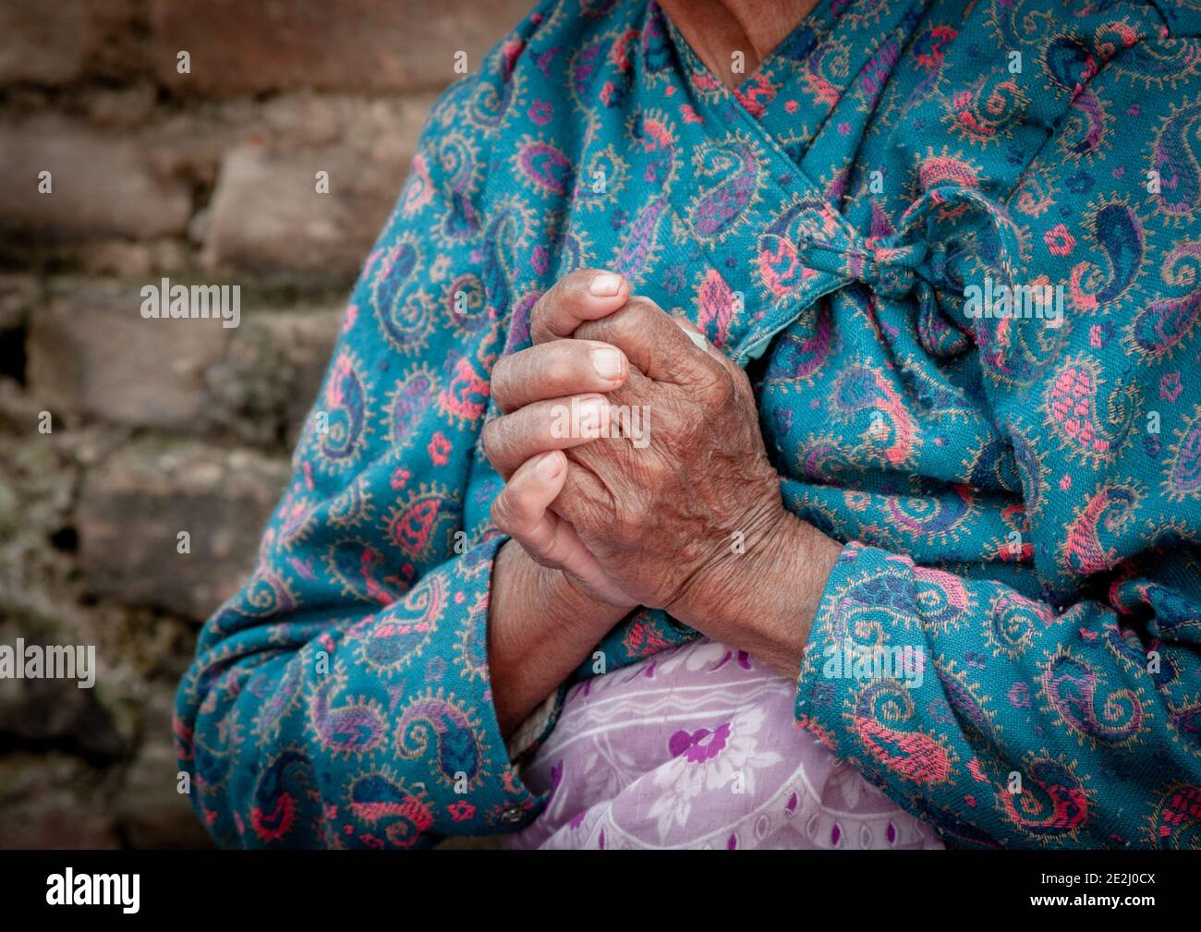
does the fabric knot seen at column 868, row 263 exceed 40 in in distance from the camera
A. Yes
B. No
B

Measured from the camera, is the weathered brick seen at column 291, row 197 farther than the point at column 1198, row 2?
A. Yes
B. No
A

Say how much deeper the point at column 33, row 731 sits than the point at column 762, row 199.
A. 12.7 in
B. 6.3 in
A

